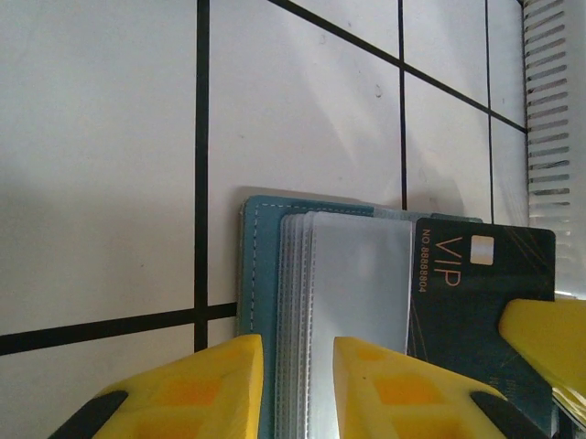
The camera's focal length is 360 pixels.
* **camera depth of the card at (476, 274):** 139 mm
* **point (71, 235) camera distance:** 80 mm
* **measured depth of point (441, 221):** 142 mm
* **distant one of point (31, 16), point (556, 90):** Point (556, 90)
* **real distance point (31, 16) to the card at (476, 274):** 156 mm
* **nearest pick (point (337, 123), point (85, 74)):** Point (85, 74)
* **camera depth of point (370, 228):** 125 mm
